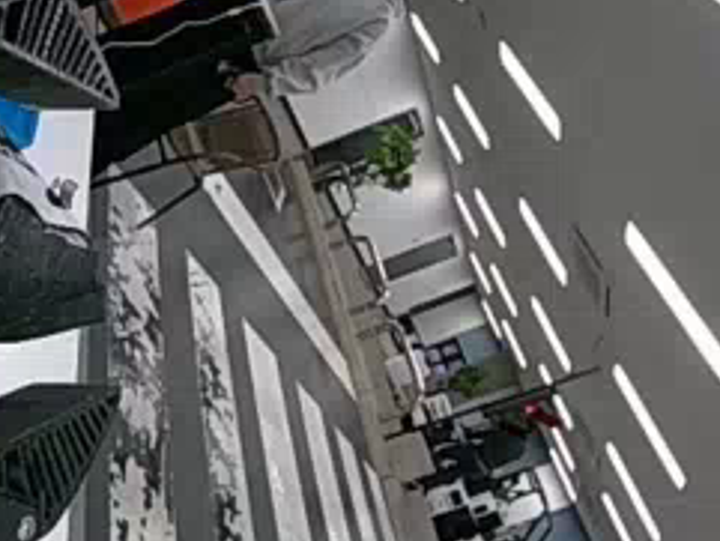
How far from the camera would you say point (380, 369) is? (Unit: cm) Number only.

812

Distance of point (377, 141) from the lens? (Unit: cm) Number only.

912

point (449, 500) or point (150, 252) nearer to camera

point (150, 252)

